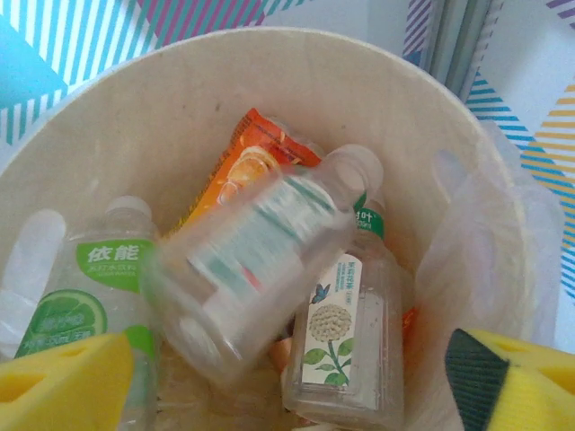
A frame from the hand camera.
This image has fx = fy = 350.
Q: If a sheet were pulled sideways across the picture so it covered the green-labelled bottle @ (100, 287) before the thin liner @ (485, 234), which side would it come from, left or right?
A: Left
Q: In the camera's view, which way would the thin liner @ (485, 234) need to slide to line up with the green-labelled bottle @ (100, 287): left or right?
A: Left
